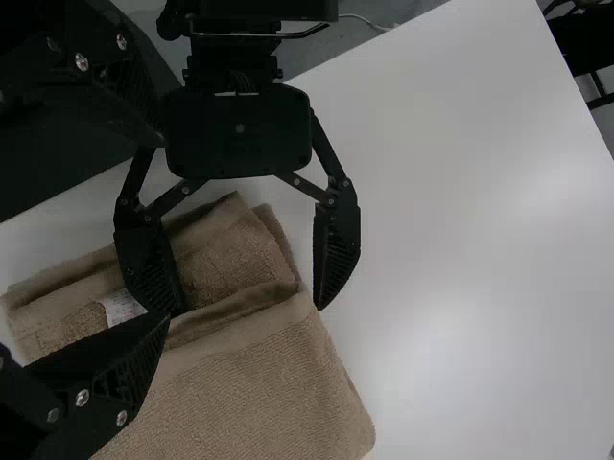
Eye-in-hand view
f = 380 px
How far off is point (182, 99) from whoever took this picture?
20.1 cm, roughly.

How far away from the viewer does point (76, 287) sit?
Around 22.5 cm.

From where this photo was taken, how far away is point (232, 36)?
I'd estimate 19.6 cm.

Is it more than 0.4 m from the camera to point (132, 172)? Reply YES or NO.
NO

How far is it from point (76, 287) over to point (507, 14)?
Approximately 61.4 cm.

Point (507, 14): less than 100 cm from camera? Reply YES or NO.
YES

